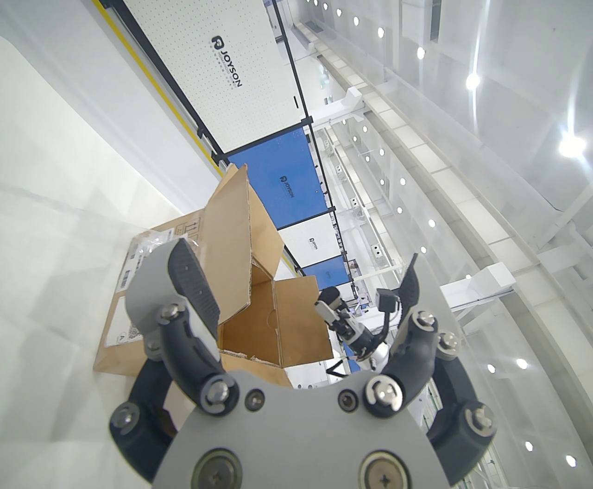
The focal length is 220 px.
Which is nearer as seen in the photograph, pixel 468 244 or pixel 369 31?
pixel 468 244

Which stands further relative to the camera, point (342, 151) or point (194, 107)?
point (342, 151)

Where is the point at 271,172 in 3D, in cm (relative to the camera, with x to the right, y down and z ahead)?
(-37.2, -88.3, 268.7)

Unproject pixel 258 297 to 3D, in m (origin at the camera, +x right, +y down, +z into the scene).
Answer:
(-0.121, 0.147, 0.609)

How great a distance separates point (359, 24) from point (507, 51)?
16.888 feet

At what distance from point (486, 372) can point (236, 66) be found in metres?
8.302

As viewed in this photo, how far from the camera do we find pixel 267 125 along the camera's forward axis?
2268 mm

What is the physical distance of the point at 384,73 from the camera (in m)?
6.793

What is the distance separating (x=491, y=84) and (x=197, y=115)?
5846mm

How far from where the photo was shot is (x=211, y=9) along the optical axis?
153.6 cm

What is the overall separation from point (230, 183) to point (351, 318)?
346 mm

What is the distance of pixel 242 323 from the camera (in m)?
0.579

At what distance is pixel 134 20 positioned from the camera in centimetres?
148.3

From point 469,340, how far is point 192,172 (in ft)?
25.356

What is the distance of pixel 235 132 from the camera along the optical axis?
225.8cm

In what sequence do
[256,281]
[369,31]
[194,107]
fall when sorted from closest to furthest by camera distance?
[256,281] → [194,107] → [369,31]

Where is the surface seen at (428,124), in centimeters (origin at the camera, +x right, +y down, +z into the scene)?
(355.9, -341.2, 608.9)

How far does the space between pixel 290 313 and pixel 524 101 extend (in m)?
6.151

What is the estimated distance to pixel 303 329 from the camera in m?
0.544

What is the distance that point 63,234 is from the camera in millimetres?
298

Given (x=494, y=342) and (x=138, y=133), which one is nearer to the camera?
(x=138, y=133)

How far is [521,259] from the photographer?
15.813 feet

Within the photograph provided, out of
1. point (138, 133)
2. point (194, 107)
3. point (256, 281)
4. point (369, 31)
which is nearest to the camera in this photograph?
point (256, 281)
